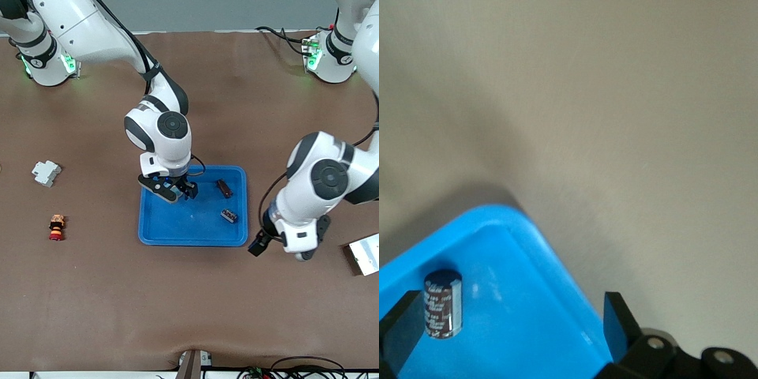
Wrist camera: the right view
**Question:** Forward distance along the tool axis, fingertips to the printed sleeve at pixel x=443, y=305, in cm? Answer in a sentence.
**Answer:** The forward distance from the fingertips along the gripper's pointing direction to the printed sleeve at pixel x=443, y=305 is 5.9 centimetres.

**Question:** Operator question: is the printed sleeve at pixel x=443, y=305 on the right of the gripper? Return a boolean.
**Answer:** false

